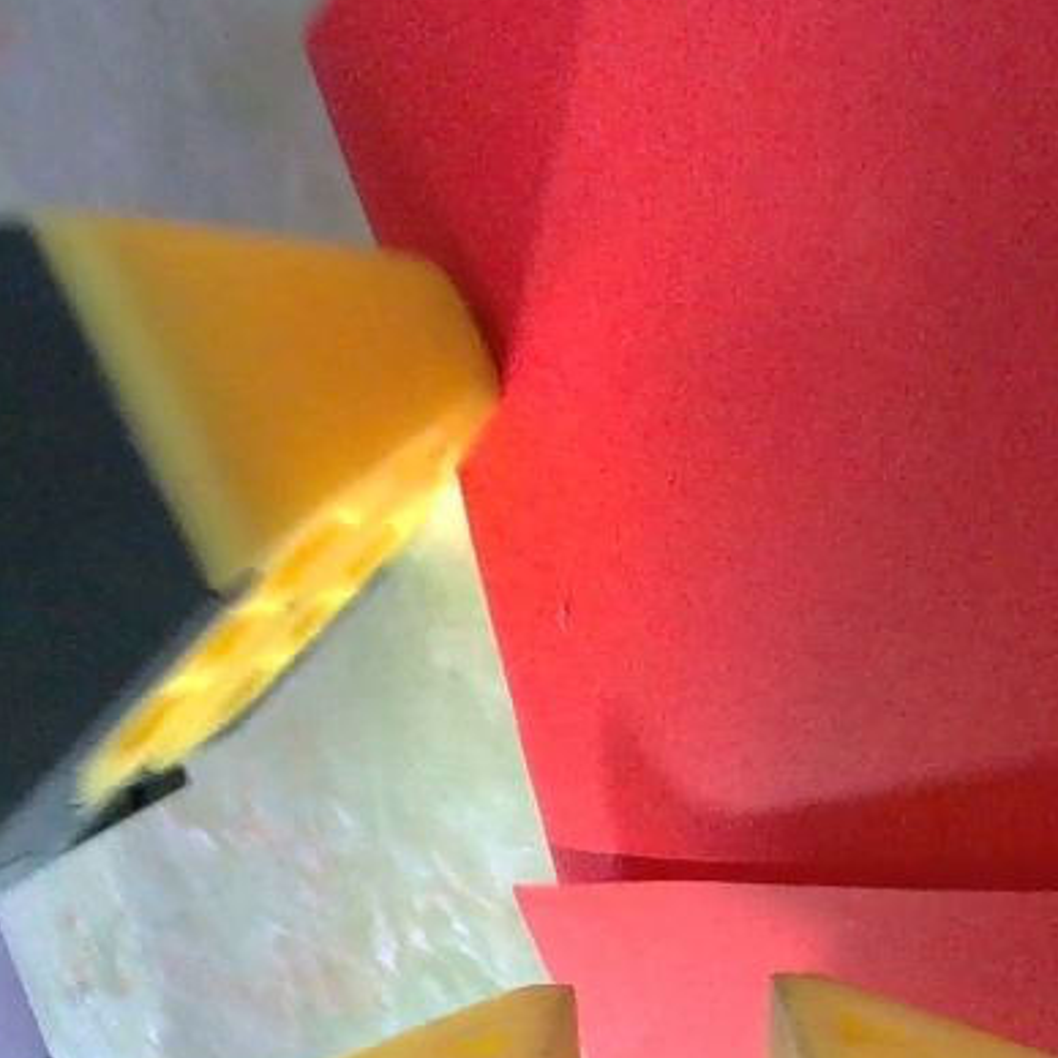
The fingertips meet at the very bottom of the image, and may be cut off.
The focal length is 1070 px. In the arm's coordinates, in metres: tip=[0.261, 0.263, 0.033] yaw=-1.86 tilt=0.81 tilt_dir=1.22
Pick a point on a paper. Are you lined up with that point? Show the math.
Paper: pixel (972, 421)
Where the gripper would land if it went straight down: (823, 916)
Gap right in the image ≈ 0.012 m
Gap up in the image ≈ 0.052 m
Image right, in the arm's axes = (cos(yaw), sin(yaw)) = (cos(-1.86), sin(-1.86)) = (-0.285, -0.958)
Image up, in the arm's axes = (-sin(yaw), cos(yaw)) = (0.958, -0.285)
Move = gap right × image right + gap up × image up = 0.012 × (-0.285, -0.958) + 0.052 × (0.958, -0.285) = (0.046, -0.026) m
New position = tip + move = (0.261, 0.263) + (0.046, -0.026) = (0.307, 0.237) m
Length of the move = √(0.046² + (-0.026)²) = 0.053 m
Lined up (within 0.02 m)? 0.053 ≥ 0.02, so no
